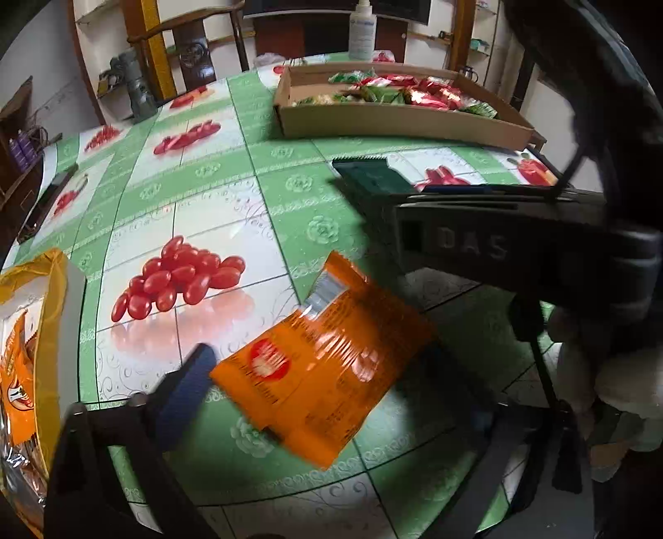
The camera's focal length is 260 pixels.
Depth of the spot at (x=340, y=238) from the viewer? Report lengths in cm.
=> 15.2
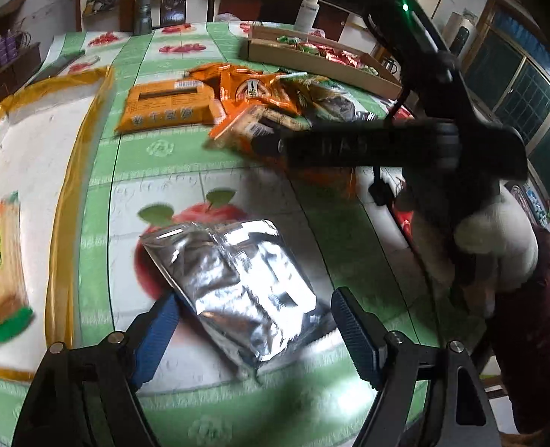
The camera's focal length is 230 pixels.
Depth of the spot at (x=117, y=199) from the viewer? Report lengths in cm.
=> 13.3
